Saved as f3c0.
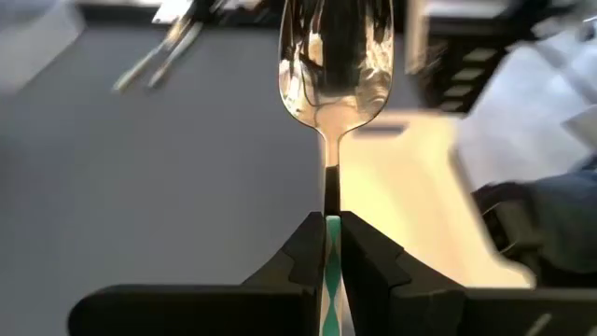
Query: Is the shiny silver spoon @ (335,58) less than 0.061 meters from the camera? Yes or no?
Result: no
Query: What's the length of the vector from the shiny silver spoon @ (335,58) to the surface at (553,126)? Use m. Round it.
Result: 2.06 meters
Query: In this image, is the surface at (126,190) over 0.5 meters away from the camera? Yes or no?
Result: no
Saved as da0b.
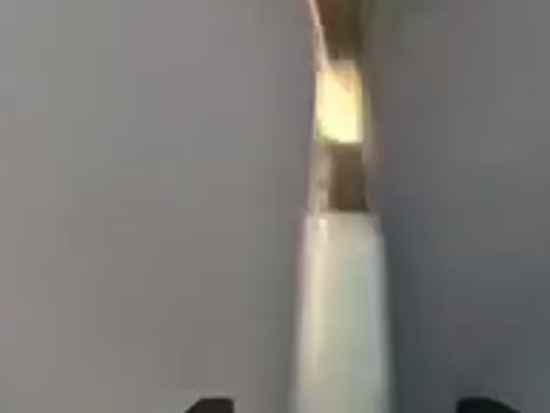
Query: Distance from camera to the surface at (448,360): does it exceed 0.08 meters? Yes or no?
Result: yes
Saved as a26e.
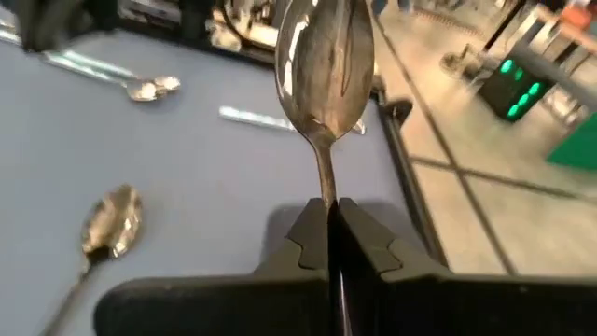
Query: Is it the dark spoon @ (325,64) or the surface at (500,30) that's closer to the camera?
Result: the dark spoon @ (325,64)
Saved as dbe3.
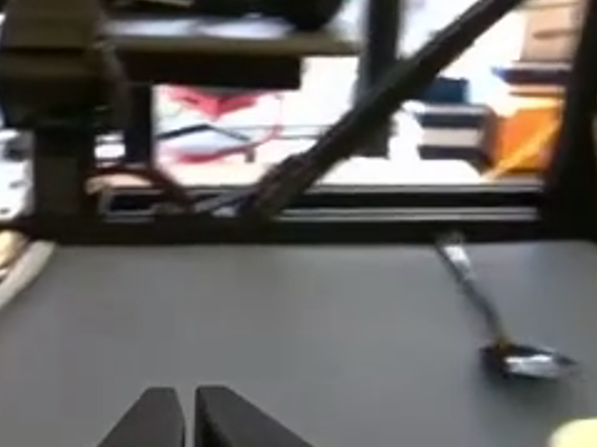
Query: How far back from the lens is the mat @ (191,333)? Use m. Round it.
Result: 0.47 meters
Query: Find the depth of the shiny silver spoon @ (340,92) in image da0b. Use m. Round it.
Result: 0.10 meters
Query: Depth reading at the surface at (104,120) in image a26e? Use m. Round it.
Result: 0.37 meters
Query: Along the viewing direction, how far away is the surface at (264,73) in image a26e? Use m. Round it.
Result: 0.55 meters
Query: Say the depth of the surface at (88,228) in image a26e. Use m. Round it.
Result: 0.27 meters
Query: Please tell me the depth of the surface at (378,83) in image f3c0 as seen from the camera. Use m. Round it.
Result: 0.12 meters
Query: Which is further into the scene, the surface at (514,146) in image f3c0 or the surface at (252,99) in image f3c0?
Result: the surface at (514,146) in image f3c0
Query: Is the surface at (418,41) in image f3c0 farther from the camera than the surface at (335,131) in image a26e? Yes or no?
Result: yes
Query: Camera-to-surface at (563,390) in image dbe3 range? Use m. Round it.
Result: 0.45 meters
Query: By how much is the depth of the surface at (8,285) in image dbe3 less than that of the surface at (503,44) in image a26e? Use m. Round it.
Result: 3.10 meters
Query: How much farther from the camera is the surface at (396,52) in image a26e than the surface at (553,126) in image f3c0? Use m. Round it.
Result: 1.64 meters
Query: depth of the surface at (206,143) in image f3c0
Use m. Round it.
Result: 0.38 meters
